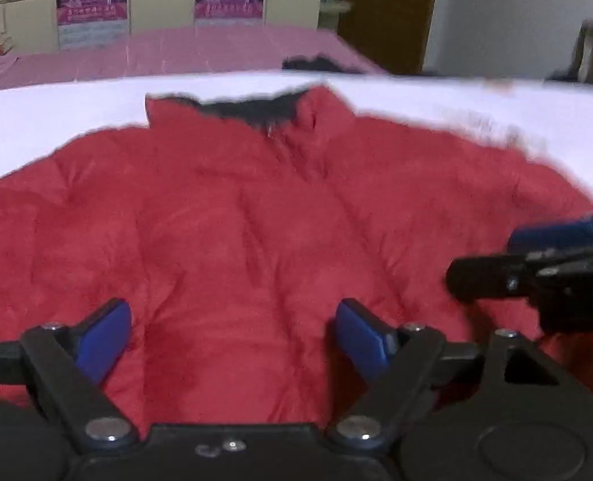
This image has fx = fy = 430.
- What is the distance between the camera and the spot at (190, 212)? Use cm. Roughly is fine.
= 21
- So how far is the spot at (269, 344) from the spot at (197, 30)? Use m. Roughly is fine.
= 1.79
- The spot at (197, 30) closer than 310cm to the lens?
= Yes
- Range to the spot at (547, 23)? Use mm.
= 2044
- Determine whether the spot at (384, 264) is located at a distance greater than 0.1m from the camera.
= Yes
